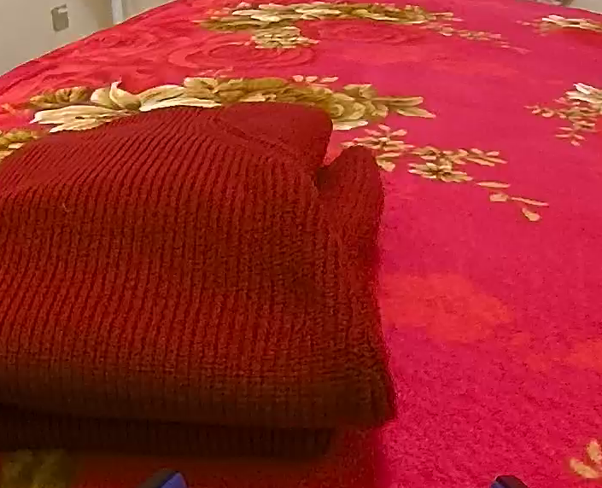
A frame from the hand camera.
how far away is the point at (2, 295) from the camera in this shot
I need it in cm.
26.5
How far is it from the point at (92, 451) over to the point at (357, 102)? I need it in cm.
53.3
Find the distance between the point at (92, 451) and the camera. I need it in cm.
28.0
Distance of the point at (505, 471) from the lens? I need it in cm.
26.7
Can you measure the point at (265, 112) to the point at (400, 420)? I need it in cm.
22.2
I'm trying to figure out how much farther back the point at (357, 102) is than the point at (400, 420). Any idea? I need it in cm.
41.9
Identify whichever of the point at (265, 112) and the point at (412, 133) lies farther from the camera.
point at (412, 133)
